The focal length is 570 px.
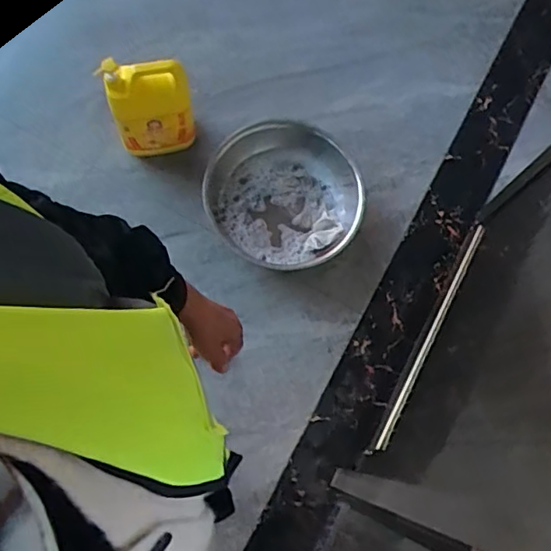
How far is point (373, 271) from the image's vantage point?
154.5 cm

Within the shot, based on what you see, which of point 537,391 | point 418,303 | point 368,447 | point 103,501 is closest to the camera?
point 103,501

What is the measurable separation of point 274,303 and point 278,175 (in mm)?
371

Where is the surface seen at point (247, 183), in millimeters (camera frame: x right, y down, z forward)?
(-77, -256, 1595)

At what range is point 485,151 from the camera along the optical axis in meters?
1.699

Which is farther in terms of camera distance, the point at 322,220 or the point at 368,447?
the point at 322,220

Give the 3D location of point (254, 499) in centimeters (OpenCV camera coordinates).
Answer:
(-5.0, 52.5, 134.9)

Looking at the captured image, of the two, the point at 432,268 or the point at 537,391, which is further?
the point at 432,268

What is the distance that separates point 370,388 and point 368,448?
0.145 metres

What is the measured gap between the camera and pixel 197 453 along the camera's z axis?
34.8cm

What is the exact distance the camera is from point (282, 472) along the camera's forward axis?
1370 millimetres

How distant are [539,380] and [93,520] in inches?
25.18

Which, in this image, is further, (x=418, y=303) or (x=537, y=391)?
(x=418, y=303)

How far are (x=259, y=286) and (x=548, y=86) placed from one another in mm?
1073

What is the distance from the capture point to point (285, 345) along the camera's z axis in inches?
57.55

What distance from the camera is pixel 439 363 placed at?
1.423m

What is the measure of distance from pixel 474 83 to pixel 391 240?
2.037ft

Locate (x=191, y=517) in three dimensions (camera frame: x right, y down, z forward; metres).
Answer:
(-0.050, 0.145, 0.344)

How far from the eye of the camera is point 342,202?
61.74 inches

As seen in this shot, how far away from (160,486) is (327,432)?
3.804ft

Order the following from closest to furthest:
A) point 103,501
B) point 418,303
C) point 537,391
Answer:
1. point 103,501
2. point 537,391
3. point 418,303

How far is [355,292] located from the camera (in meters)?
1.524

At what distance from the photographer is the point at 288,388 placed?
1.438 m
